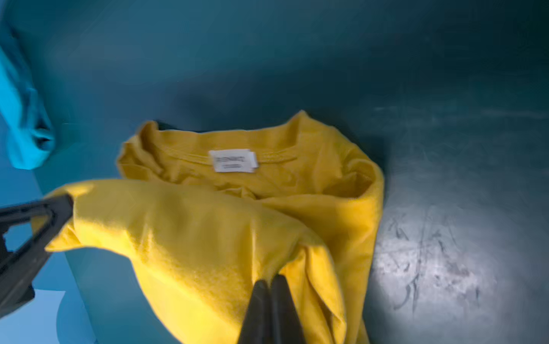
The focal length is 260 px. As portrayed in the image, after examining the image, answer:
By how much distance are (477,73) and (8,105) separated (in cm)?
59.5

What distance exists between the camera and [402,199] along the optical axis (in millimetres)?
131

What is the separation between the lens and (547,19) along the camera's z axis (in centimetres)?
8.6

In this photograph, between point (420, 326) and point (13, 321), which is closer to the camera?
point (420, 326)

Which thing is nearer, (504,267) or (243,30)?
(504,267)

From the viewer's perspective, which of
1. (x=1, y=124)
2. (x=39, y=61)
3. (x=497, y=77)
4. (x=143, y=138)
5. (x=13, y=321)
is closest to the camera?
(x=497, y=77)

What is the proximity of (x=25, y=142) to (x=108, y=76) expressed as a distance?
26.1cm

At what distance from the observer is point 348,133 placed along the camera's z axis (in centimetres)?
13.4

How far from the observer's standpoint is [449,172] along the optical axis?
11.6 cm

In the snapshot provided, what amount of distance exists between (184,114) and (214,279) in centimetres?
12.6

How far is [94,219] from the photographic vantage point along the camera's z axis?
16.5 centimetres

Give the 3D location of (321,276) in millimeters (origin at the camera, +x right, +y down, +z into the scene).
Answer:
(21, 42, 118)

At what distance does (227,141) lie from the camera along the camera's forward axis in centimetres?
17.8

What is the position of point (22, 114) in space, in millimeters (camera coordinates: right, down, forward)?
(-382, -81, 361)

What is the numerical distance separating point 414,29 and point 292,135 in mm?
74

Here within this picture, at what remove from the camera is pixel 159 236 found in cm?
14.0

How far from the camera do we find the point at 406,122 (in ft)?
0.388

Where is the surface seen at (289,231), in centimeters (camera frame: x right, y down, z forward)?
(0.7, 2.5, 12.0)

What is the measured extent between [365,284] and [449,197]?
61mm

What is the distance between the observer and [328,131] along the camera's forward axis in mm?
137

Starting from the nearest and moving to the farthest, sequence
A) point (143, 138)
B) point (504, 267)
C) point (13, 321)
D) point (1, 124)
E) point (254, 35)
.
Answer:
point (504, 267) → point (254, 35) → point (143, 138) → point (1, 124) → point (13, 321)

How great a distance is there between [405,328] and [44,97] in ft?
1.662

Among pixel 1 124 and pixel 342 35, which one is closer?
pixel 342 35
